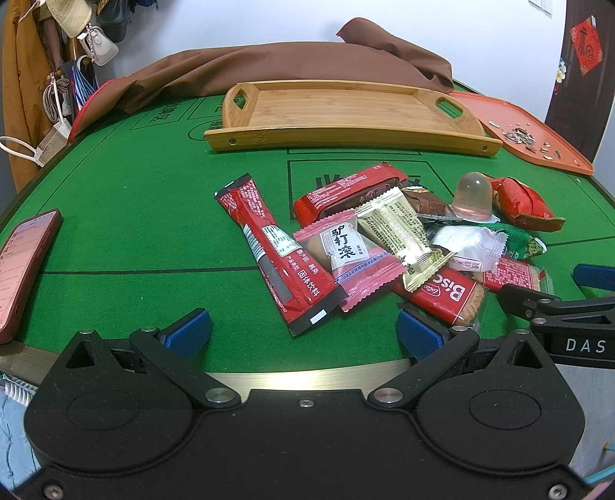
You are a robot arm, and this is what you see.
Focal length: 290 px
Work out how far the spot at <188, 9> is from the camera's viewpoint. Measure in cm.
72 centimetres
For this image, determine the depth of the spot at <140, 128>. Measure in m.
0.40 metres
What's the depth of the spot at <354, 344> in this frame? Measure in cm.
15 centimetres
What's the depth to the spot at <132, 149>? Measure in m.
0.34 metres
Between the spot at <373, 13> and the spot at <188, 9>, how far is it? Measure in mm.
681 millimetres
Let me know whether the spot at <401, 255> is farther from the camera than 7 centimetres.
yes
